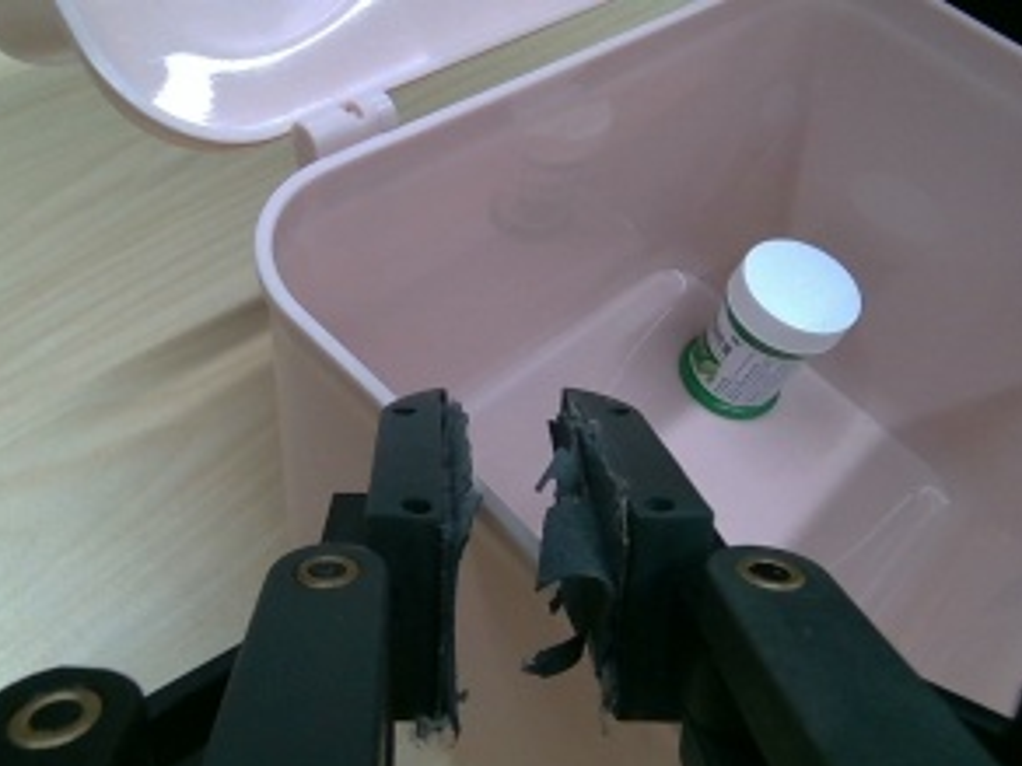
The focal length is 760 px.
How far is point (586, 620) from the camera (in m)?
0.083
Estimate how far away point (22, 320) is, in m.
0.261
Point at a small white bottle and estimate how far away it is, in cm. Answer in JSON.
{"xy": [792, 302], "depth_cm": 24.0}
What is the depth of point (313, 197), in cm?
13.9
